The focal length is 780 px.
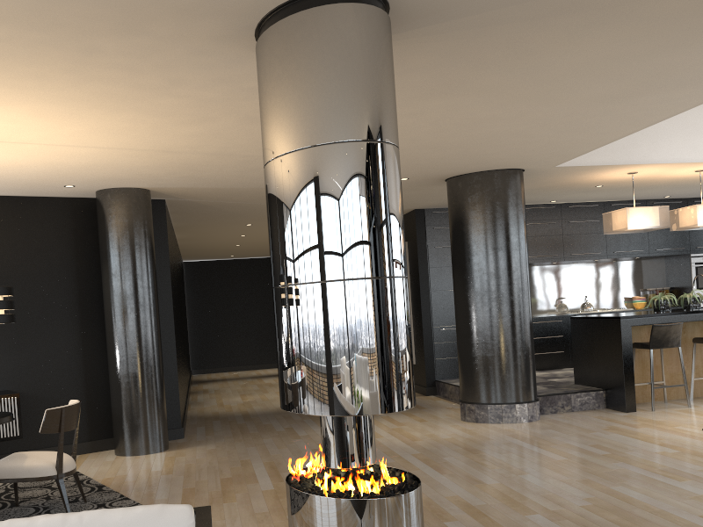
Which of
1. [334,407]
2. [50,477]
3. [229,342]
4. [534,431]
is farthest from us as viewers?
[229,342]

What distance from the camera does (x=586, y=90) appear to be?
5385mm

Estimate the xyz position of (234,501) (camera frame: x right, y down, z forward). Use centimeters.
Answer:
(-86, 175, 558)

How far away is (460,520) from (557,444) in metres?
2.48

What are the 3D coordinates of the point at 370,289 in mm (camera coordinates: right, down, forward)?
(82, 113, 3349)

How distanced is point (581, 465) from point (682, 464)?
2.45 feet

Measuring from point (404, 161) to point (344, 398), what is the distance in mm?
4525

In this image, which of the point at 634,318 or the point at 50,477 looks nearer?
the point at 50,477

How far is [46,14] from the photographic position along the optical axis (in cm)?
351

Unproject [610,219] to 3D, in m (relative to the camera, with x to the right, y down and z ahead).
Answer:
(3.08, -0.52, 9.26)

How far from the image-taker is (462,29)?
4.03 metres

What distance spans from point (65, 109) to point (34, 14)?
1576 mm

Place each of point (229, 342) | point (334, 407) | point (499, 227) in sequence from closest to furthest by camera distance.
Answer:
point (334, 407), point (499, 227), point (229, 342)

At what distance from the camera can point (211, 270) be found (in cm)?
1884

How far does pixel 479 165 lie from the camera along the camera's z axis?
26.5 feet

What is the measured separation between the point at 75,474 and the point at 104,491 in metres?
0.47

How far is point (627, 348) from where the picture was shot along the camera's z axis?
847 centimetres

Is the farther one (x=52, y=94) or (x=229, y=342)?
(x=229, y=342)

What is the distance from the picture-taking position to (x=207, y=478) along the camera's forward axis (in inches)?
255

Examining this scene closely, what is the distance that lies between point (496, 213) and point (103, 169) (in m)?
4.01

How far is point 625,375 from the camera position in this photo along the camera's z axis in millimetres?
8439

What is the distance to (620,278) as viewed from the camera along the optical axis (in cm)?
1266

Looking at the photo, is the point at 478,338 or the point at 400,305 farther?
the point at 478,338
